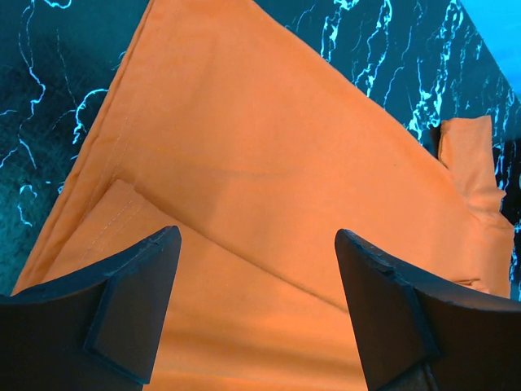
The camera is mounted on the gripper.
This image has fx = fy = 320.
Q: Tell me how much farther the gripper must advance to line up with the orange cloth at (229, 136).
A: 11.2 centimeters
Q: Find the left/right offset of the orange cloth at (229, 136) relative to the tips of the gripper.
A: 2.4 centimeters to the left
